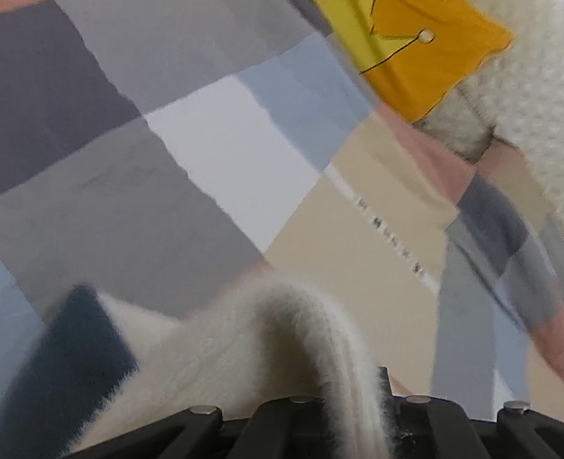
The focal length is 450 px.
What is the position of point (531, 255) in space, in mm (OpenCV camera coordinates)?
(503, 46, 815)

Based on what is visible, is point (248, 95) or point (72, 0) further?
point (248, 95)

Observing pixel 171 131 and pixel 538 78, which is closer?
pixel 171 131

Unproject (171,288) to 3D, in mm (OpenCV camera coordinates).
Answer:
(-81, 41, 319)

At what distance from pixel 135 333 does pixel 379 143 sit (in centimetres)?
55.9

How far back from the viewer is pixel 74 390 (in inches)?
8.97

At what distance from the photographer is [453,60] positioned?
88.4 centimetres

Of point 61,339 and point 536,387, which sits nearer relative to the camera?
point 61,339

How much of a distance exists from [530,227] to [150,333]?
834 millimetres

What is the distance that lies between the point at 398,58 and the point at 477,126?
304 mm

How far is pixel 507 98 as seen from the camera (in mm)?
976

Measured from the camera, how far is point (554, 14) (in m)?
0.855

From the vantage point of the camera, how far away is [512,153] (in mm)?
982

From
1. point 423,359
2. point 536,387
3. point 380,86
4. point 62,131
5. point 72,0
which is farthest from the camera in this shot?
point 380,86

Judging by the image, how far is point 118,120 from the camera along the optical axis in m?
0.361

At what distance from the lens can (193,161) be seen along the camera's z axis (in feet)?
1.329

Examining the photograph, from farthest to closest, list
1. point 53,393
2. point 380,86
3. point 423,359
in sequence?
point 380,86, point 423,359, point 53,393

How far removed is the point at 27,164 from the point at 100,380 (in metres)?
0.156

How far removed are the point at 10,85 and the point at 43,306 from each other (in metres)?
0.180

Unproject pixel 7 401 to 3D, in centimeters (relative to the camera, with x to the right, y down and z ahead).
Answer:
(-15.2, 8.4, 19.6)

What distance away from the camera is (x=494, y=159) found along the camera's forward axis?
97.3 centimetres

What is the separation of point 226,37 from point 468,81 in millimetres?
681

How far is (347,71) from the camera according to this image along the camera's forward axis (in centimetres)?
74.1
